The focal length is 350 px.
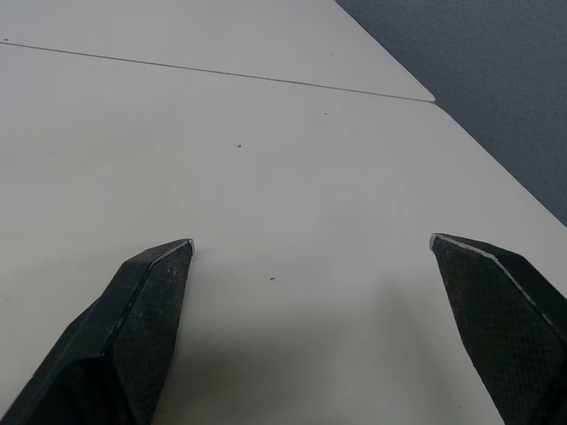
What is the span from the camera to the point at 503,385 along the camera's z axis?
0.228ft

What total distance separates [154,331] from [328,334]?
0.05m

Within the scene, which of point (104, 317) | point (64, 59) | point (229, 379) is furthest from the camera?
point (64, 59)

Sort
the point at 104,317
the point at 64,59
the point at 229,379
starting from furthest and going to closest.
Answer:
1. the point at 64,59
2. the point at 229,379
3. the point at 104,317

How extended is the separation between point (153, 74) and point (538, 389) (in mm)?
189

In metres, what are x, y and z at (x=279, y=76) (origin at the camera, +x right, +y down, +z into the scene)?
(-0.004, -0.087, 0.219)

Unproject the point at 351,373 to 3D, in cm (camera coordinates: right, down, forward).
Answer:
(1.9, 4.5, 9.7)

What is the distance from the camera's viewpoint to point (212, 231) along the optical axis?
11.5cm

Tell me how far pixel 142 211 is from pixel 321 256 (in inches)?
2.43

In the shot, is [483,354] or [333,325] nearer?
[483,354]

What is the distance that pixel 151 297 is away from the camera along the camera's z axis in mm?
72

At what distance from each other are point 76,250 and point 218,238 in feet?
0.13

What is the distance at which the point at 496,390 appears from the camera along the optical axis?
0.235ft

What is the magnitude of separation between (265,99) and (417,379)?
15.4 centimetres

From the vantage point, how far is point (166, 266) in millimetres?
81

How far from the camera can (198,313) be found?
9.5cm

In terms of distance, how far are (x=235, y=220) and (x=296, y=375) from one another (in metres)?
0.06

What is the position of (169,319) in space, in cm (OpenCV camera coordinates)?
(-2.7, 2.5, 8.1)

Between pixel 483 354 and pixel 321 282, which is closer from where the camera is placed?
pixel 483 354

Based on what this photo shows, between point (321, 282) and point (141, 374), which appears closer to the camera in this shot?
point (141, 374)

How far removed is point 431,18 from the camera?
449mm

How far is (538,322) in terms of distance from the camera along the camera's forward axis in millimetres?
60

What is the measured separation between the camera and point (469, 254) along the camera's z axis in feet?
0.27
